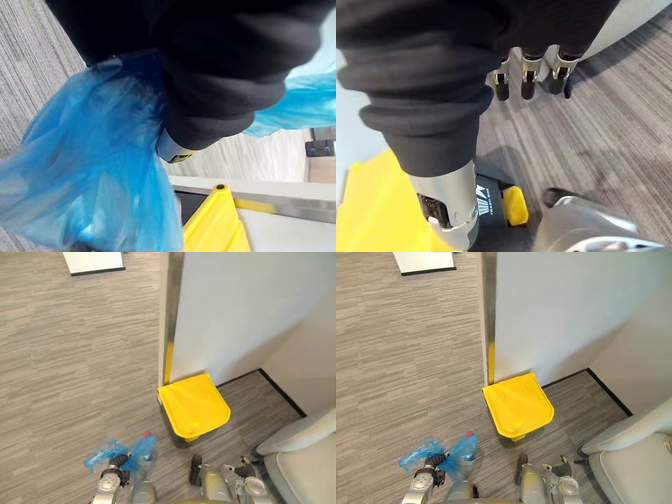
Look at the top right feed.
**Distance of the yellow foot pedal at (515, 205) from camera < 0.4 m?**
nope

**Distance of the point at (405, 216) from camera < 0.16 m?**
nope

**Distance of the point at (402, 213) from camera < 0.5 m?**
yep

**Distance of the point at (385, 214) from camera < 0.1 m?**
nope

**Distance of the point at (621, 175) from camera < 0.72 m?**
yep

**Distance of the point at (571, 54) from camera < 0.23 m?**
yep

